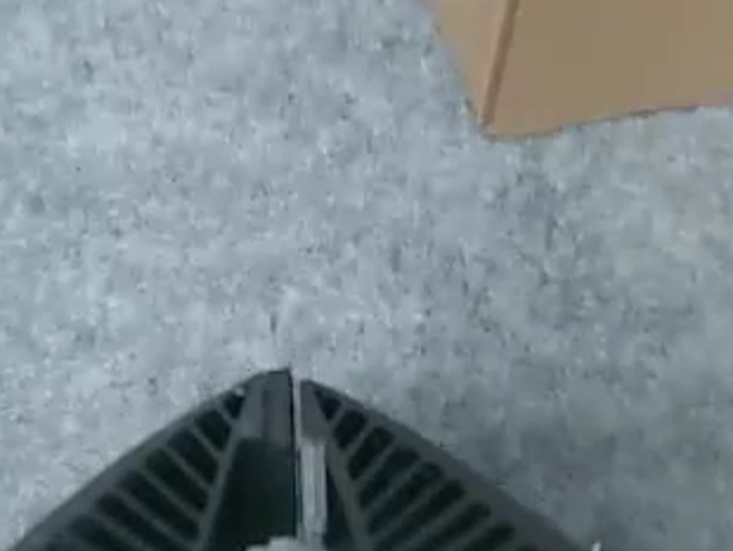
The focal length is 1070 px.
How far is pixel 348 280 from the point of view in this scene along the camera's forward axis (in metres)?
0.215

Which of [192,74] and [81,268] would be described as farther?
[192,74]

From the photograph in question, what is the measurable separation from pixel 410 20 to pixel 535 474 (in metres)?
0.117

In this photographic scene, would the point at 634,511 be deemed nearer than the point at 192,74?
Yes

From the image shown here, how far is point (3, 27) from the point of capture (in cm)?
24.7

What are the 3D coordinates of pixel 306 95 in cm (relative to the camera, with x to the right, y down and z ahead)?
(-1.4, -4.1, 24.1)

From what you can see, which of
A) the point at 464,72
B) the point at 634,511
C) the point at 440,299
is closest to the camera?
the point at 634,511

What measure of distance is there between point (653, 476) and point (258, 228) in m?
0.091

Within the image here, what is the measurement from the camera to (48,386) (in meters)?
0.199

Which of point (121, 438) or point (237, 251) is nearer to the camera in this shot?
point (121, 438)

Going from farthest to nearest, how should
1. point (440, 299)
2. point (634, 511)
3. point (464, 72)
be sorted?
point (464, 72) > point (440, 299) > point (634, 511)

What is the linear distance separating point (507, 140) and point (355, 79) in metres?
0.038

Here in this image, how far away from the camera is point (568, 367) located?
0.682 ft

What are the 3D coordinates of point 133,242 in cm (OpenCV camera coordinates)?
(-4.8, -0.7, 21.7)

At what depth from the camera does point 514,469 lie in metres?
0.196

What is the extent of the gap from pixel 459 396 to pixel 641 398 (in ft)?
0.114

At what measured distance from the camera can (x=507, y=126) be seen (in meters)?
0.233

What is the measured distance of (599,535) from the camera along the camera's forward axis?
0.191m

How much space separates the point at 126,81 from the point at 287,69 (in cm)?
3.7

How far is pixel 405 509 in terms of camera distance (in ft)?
0.358

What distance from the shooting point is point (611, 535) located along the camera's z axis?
19.1 centimetres

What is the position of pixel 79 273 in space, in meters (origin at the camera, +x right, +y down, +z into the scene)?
(-0.057, -0.001, 0.213)
